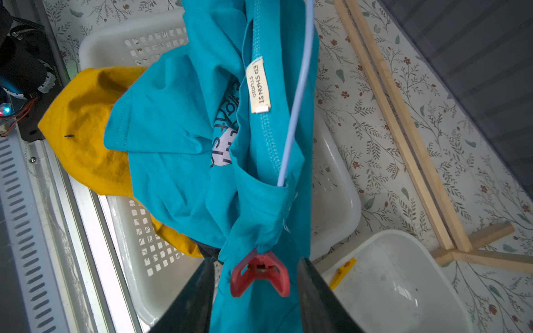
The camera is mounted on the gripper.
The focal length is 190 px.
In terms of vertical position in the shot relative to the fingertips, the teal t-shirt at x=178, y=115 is further up.
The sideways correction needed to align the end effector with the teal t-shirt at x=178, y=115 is 2.8 in to the left.
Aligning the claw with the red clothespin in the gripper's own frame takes 0.0 in to the right and 0.5 in down.
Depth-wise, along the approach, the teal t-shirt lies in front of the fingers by 4.0 in.
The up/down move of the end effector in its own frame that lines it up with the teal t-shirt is 2.0 in up.
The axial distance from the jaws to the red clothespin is 0.3 in.
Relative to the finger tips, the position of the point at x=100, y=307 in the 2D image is lower.
